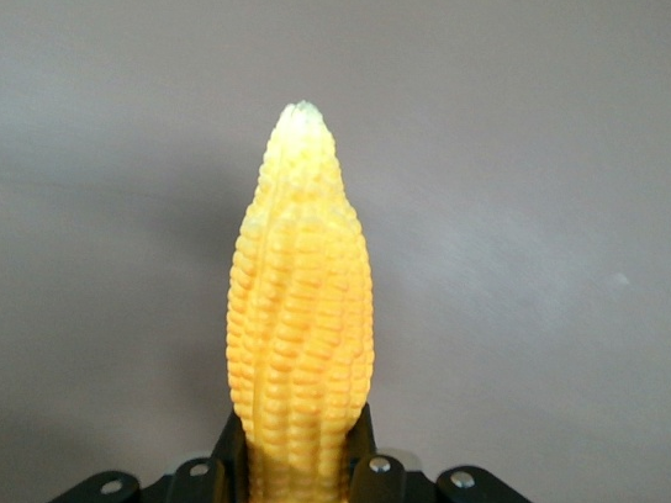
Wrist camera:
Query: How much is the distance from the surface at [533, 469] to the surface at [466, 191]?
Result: Around 16.4 cm
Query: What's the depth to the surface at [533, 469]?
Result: Around 27.2 cm
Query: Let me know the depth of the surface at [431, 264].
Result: Around 27.2 cm
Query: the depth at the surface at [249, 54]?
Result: Around 27.2 cm
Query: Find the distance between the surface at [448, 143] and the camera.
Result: Around 27.0 cm
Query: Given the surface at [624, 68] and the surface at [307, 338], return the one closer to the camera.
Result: The surface at [307, 338]
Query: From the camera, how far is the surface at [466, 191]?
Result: Around 27.0 cm
